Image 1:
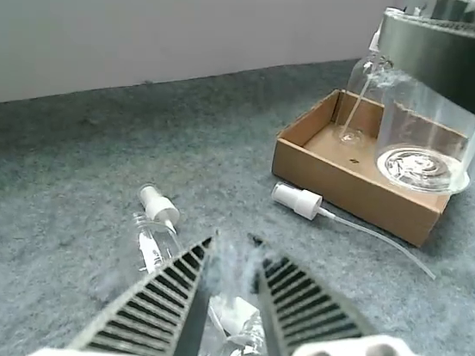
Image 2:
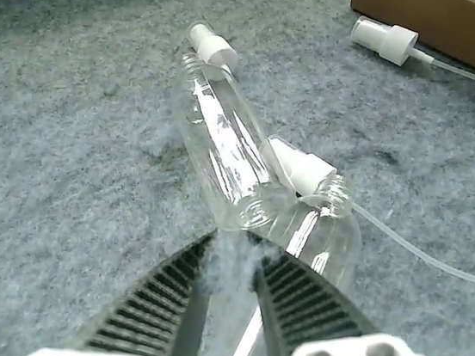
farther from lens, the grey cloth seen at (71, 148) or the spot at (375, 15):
spot at (375, 15)
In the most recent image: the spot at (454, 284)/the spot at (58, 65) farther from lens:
spot at (58, 65)
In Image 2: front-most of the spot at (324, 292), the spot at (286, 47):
spot at (324, 292)
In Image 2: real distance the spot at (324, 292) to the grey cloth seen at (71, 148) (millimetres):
183
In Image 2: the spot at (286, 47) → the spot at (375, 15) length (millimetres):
75
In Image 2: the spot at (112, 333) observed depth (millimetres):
87
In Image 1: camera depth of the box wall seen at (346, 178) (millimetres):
337
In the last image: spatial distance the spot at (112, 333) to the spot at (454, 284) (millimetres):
173
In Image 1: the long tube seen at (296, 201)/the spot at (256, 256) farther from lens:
long tube seen at (296, 201)
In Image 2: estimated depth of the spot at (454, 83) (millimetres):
266
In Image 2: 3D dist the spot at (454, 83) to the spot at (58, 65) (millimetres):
270
